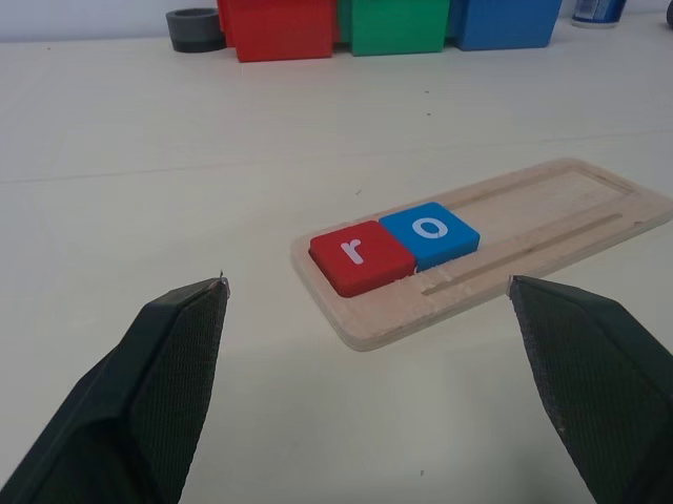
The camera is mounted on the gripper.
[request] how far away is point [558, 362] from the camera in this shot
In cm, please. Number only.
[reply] 8
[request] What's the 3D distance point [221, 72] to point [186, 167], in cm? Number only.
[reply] 21
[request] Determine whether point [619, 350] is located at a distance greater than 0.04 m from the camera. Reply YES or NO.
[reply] YES.
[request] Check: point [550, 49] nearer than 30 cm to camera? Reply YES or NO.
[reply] NO.
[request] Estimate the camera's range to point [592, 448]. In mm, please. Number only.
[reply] 71
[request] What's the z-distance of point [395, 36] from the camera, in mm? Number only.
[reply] 430
